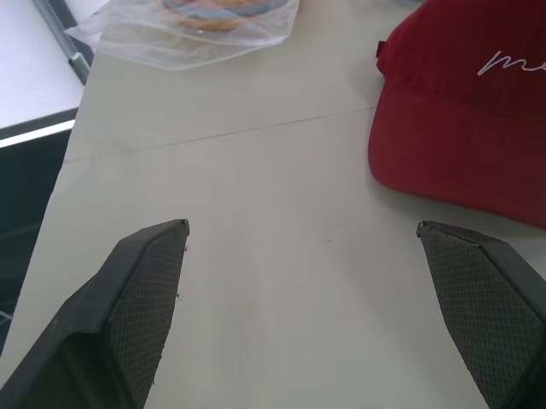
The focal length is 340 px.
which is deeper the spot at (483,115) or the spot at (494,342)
The spot at (483,115)
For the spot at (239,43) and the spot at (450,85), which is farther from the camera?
The spot at (239,43)
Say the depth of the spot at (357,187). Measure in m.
0.275 m
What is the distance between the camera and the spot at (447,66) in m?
0.266 m
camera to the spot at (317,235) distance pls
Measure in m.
0.246 m
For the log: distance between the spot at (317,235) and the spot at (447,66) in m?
0.172 m
